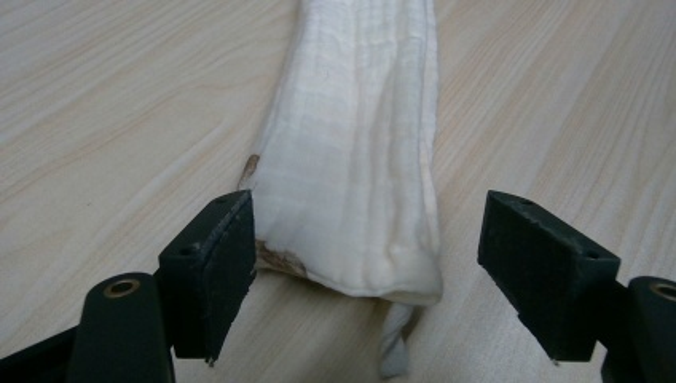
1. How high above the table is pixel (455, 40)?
Its height is 0.0 centimetres.
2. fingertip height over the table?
I'd estimate 2.2 centimetres.
